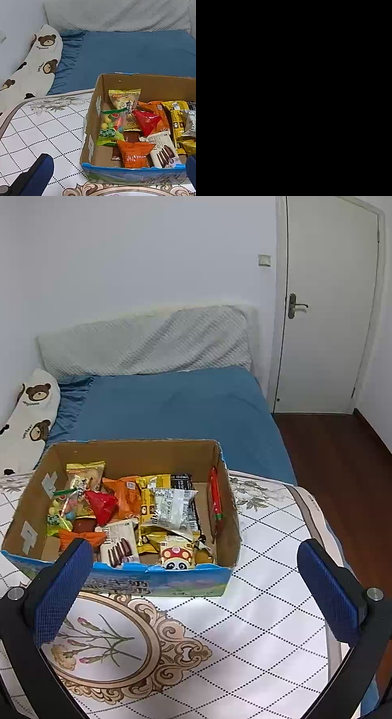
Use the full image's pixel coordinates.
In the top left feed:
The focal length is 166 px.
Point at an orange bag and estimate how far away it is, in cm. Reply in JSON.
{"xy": [135, 153], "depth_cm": 31.6}
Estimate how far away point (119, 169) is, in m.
0.244
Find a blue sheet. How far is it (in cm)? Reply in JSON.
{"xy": [139, 54], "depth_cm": 118.3}
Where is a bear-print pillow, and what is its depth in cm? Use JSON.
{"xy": [32, 75], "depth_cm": 103.2}
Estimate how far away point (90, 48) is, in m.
1.287
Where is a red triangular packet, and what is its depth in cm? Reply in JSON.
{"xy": [148, 120], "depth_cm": 36.9}
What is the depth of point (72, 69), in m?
1.137
